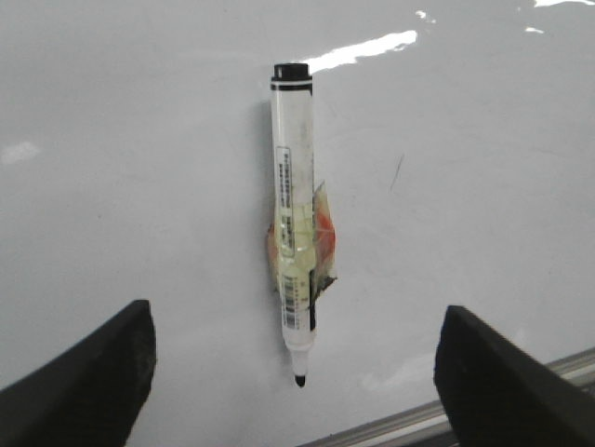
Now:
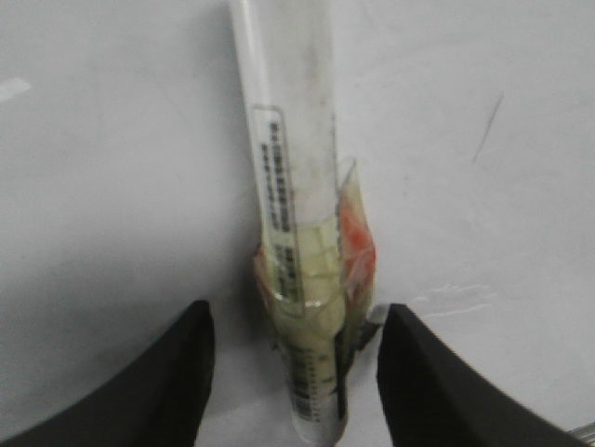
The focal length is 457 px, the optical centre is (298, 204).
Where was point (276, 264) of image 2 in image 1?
[282, 226]
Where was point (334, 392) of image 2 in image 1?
[308, 309]
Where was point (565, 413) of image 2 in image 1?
hidden
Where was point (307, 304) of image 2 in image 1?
[295, 249]
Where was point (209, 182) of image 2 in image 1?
[247, 190]
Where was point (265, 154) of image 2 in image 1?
[280, 168]
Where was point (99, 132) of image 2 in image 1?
[195, 159]
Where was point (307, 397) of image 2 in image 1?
[292, 311]
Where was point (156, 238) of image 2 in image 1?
[215, 220]
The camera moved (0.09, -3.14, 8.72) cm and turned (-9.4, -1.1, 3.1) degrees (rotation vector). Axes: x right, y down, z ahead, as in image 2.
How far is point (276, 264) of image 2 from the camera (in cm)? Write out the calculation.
Same point in image 1: (282, 226)
Lens distortion: small
With the camera's turn undone = (282, 226) rotated by (9.4, 1.1, -3.1) degrees = (290, 151)
Shift in y = 151 − 264 = -113 px
Pixels from centre = 151 − 204 = -53 px
Depth = (focal length × move down − pixels from centre × move ahead) ÷ shift = (457 × (-3.14) − (-53) × 8.72) ÷ (-113) = (-1434.98 − (-462.16)) ÷ (-113) = -972.82 ÷ (-113) = 8.6 cm
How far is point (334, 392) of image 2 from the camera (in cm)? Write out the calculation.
Same point in image 1: (308, 309)
Lens distortion: small
With the camera's turn undone = (308, 309) rotated by (9.4, 1.1, -3.1) degrees = (320, 231)
Shift in y = 231 − 392 = -161 px
Pixels from centre = 231 − 204 = 27 px
Depth = (focal length × move down − pixels from centre × move ahead) ÷ shift = (457 × (-3.14) − 27 × 8.72) ÷ (-161) = (-1434.98 − 235.44) ÷ (-161) = -1670.42 ÷ (-161) = 10.4 cm
